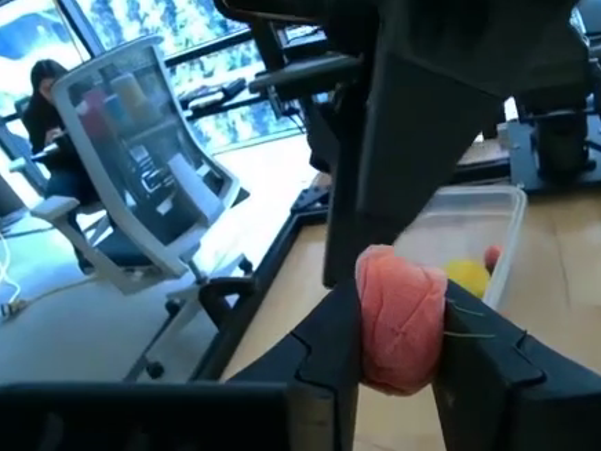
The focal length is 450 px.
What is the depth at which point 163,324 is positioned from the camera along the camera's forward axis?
225.1 centimetres

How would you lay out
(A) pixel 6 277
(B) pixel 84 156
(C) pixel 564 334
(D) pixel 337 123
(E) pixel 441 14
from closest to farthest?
(E) pixel 441 14
(D) pixel 337 123
(C) pixel 564 334
(B) pixel 84 156
(A) pixel 6 277

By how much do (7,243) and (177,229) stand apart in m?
3.50

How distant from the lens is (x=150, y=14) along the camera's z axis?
306.5cm

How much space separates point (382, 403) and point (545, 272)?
20.1 cm

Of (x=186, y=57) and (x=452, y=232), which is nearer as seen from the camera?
(x=452, y=232)

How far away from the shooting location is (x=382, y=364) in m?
0.09

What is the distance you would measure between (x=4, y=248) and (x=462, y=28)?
4.86 m

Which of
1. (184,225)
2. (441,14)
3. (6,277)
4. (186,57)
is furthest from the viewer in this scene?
(6,277)

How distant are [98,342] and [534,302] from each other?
237.3 cm

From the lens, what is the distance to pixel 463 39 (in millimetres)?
107

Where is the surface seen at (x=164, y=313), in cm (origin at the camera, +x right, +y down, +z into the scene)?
(-67.2, 44.2, 233.4)

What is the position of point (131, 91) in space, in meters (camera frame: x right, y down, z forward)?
(-0.549, -0.440, 1.533)

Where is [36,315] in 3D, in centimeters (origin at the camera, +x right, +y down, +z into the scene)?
(-158.2, 54.1, 289.0)

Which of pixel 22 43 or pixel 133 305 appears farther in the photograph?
pixel 22 43

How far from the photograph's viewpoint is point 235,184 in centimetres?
185.1

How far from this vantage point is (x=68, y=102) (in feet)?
4.32

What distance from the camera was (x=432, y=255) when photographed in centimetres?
48.0

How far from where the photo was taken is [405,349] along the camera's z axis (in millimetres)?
85

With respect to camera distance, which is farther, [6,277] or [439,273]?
[6,277]

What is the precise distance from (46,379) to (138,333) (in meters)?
0.46

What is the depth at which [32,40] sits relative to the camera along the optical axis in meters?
3.64

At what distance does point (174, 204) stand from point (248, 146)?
2068 millimetres
